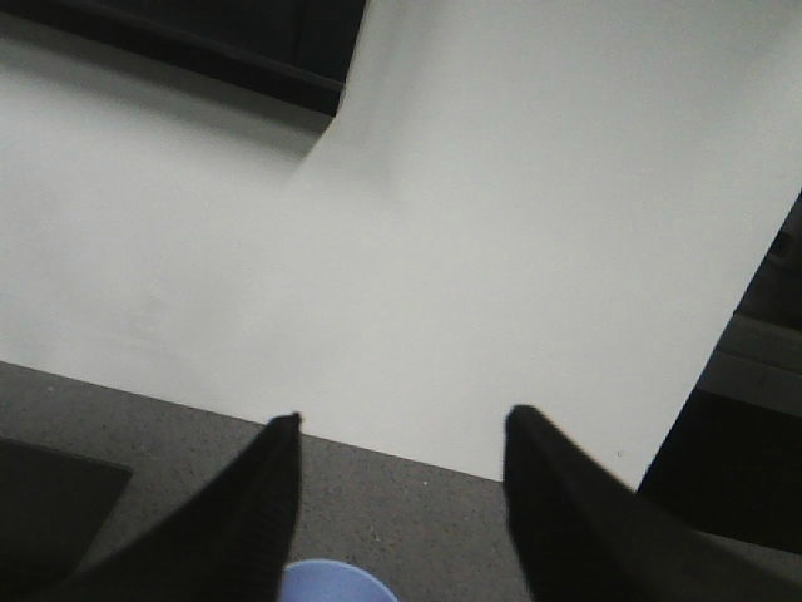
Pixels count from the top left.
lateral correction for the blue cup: Left by 1.9 inches.
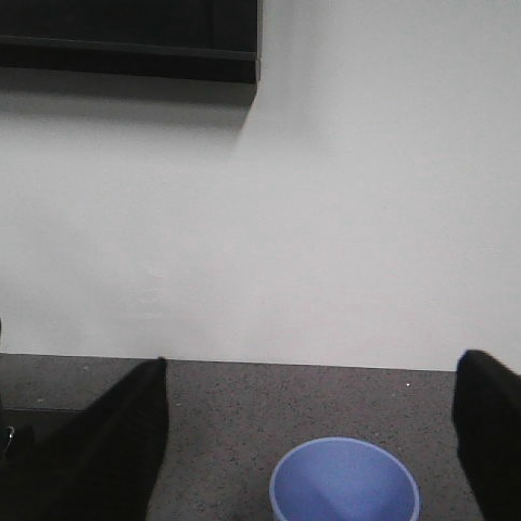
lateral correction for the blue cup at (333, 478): Right by 0.5 inches.
